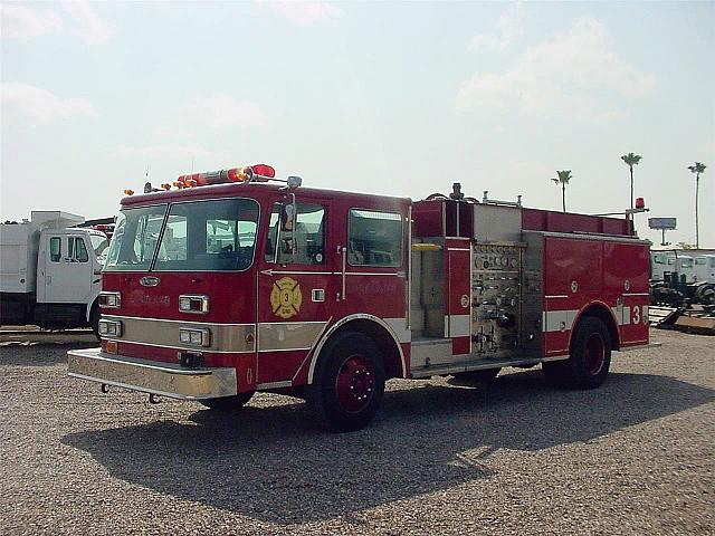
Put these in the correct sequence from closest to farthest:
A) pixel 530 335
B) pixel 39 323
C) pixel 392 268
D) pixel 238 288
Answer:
pixel 238 288 → pixel 392 268 → pixel 530 335 → pixel 39 323

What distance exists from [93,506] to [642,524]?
380 centimetres

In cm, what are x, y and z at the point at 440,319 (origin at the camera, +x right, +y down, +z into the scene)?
(100, 62, 938)

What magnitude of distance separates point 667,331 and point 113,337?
17213 mm

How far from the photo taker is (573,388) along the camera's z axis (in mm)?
11320

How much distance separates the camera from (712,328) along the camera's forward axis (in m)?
20.0

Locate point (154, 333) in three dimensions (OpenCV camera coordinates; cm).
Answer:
(-197, 63, 759)

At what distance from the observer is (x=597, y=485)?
6.18 meters

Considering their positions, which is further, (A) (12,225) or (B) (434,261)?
(A) (12,225)

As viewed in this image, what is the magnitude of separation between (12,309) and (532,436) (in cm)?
1270

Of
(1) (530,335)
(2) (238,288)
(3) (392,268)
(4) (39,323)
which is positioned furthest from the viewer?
(4) (39,323)

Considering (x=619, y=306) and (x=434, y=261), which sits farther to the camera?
(x=619, y=306)

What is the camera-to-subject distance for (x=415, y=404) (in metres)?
9.99

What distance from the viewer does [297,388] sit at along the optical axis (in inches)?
316

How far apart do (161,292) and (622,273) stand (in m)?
7.44

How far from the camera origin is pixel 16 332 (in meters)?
18.8

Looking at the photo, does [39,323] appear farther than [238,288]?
Yes

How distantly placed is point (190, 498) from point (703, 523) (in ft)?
11.8

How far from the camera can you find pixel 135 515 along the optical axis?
5332mm

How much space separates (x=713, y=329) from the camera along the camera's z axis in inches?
788

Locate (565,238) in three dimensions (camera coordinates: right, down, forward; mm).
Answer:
(2932, -417, 10992)

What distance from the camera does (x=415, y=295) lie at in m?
9.35

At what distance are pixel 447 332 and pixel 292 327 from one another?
2.54 m
